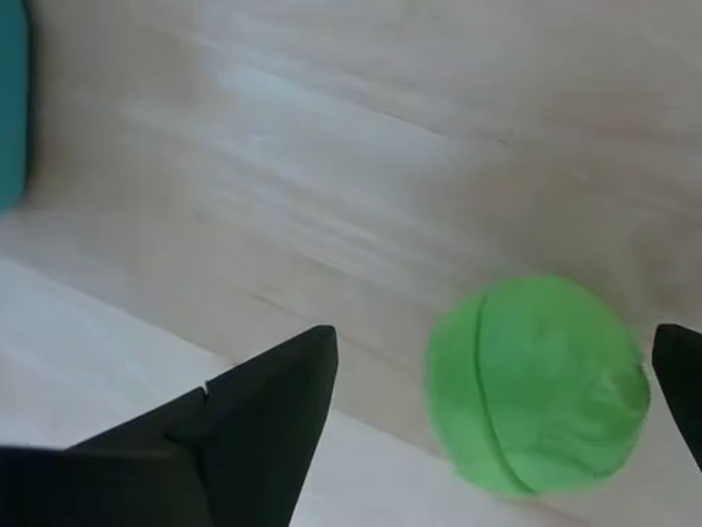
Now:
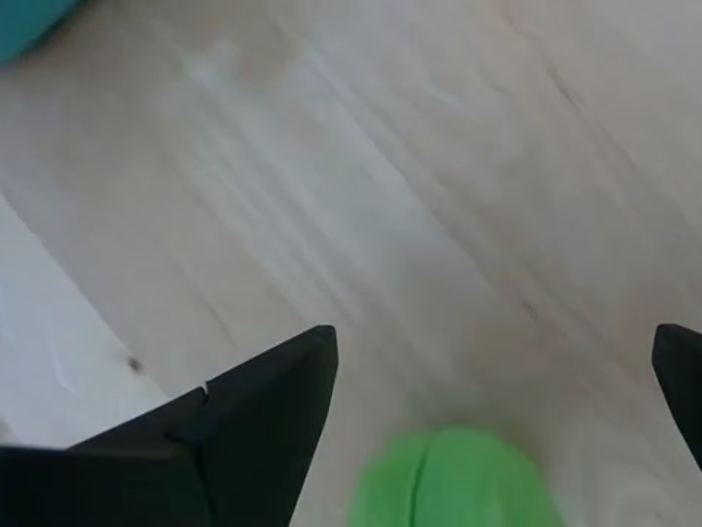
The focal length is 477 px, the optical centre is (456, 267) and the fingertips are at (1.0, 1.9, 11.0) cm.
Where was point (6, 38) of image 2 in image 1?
[3, 190]
